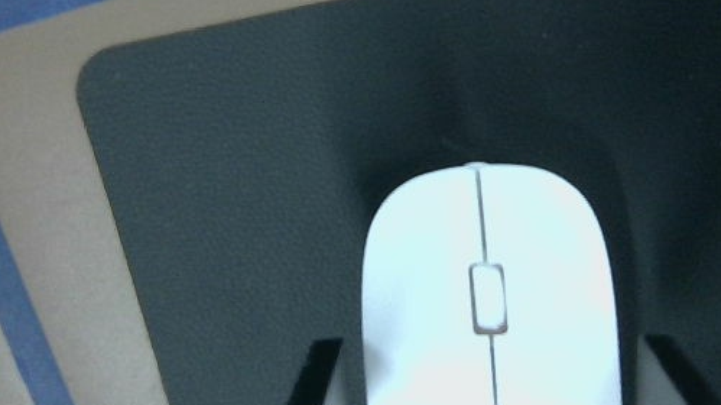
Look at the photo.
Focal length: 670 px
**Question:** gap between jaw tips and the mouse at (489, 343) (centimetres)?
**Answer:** About 1.0 cm.

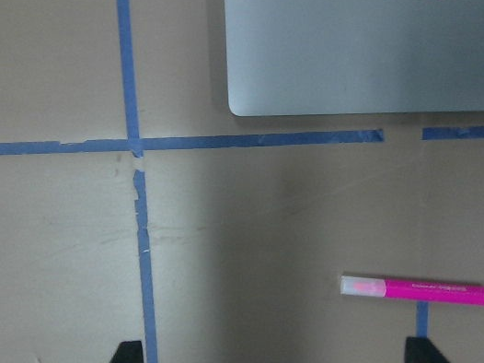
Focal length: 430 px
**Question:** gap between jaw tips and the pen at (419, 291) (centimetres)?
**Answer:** About 24.9 cm.

